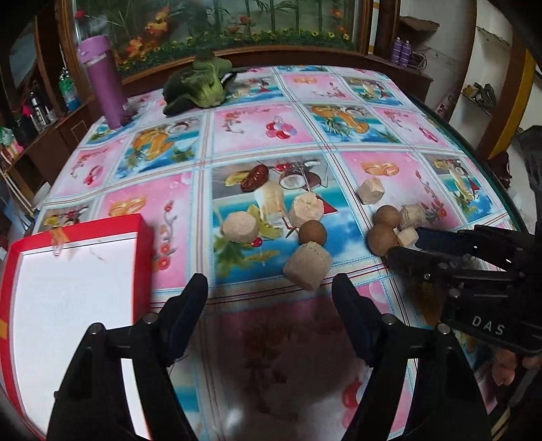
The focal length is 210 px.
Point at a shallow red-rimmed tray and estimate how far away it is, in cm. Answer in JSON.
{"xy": [98, 279], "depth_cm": 12.9}
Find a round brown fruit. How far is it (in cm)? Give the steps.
Location: (311, 231)
Endpoints: (298, 231), (326, 233)
Span in the image = sqrt((326 - 298)^2 + (233 - 231)^2) = 28 px
Physical span: about 2.0 cm
Depth = focal length * physical span / span in the image = 210 * 2.0 / 28 = 15.0 cm
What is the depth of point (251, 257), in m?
0.149
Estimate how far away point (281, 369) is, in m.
0.104
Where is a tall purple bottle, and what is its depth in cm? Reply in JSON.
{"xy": [111, 108], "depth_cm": 26.7}
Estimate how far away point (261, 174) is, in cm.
17.8
